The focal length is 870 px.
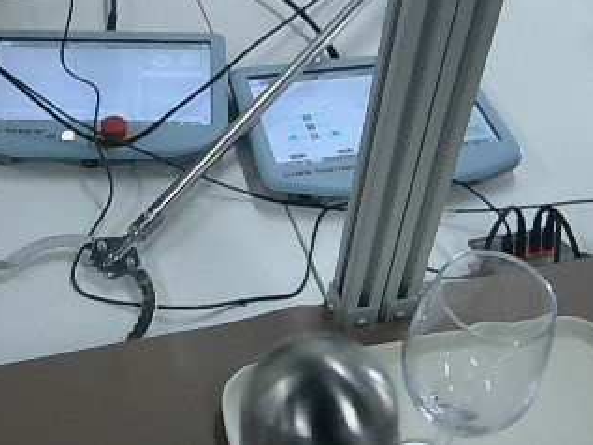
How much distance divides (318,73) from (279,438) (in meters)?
0.948

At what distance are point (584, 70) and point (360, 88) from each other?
330 millimetres

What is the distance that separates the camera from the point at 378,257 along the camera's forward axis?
638 mm

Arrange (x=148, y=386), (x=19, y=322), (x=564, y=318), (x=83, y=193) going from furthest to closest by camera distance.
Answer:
(x=83, y=193) > (x=19, y=322) > (x=564, y=318) > (x=148, y=386)

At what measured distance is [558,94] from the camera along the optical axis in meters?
1.116

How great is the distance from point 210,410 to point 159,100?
0.476 metres

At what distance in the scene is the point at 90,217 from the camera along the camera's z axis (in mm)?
888

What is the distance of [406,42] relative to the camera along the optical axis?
0.508 metres

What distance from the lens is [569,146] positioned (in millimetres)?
1041

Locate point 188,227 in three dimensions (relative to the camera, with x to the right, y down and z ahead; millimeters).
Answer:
(-111, 5, 893)

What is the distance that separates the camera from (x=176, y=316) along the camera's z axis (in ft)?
2.664

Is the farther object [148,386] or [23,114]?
[23,114]

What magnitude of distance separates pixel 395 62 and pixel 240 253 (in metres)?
0.395

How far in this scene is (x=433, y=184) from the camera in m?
0.597

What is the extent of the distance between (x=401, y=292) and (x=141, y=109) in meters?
0.440

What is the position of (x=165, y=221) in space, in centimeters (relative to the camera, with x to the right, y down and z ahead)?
(-13.5, -0.1, 89.6)

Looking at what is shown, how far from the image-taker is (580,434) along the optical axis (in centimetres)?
63.8

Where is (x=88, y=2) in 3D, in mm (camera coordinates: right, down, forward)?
(-284, -301, 1162)

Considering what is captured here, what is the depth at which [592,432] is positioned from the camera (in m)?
0.640

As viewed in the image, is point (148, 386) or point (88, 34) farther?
point (88, 34)

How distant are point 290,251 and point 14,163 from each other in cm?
32.1

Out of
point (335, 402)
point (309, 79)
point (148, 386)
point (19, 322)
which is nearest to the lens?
point (335, 402)

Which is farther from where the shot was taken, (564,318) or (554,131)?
(554,131)
